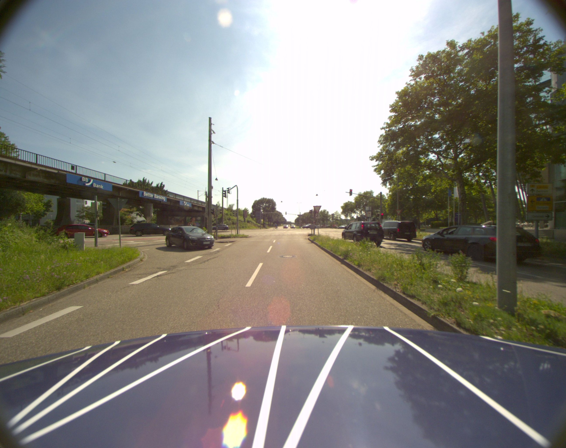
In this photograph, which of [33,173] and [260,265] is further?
[33,173]

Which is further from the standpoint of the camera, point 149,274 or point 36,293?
point 149,274

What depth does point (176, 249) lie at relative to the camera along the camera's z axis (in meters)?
13.5

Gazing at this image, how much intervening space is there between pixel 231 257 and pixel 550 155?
77.0 feet

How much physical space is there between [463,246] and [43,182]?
105ft

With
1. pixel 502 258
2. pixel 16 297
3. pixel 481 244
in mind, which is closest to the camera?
pixel 502 258

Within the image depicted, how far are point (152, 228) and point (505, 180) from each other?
29272mm

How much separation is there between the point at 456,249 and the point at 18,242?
20.4m

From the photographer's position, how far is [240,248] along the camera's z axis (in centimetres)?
1375

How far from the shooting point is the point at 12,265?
6.42m

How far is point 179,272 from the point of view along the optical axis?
23.5 feet

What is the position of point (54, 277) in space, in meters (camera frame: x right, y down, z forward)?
(-5.92, 1.31, 5.13)

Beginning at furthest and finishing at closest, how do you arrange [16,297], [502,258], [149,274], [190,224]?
[190,224]
[149,274]
[16,297]
[502,258]

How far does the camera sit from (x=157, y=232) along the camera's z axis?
81.8 ft

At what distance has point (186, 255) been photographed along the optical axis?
1096 centimetres

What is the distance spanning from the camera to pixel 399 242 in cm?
1743

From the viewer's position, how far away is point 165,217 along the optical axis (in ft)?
159

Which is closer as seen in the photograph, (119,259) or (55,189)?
(119,259)

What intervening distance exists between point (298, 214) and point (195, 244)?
65.0 m

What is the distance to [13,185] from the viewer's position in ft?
63.0

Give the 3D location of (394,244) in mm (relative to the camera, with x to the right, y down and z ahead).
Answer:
(8548, 1419, 15325)

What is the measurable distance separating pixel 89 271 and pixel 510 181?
961 cm

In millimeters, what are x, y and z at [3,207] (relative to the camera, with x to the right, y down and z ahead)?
(-47204, -3225, 33442)
